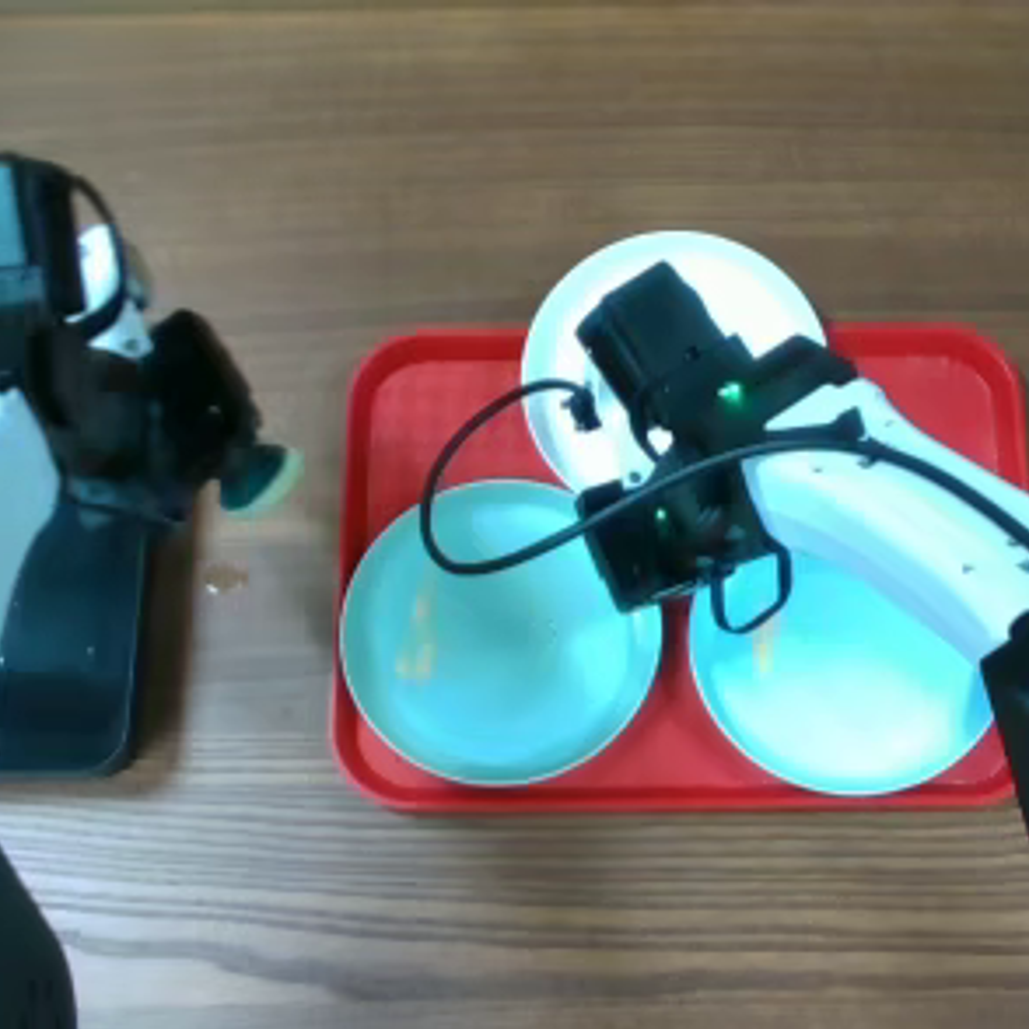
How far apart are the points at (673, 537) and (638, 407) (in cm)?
7.7
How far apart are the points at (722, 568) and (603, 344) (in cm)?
14.8
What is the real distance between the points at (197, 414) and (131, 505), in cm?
5.7
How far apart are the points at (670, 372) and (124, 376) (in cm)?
24.3
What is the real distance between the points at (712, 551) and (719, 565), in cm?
4.1
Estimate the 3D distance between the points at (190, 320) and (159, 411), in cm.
5.1
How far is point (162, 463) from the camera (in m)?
0.75
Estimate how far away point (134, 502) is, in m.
0.76
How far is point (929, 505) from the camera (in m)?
0.57
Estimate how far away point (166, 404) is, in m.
0.74
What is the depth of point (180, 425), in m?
0.75
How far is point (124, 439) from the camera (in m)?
0.71
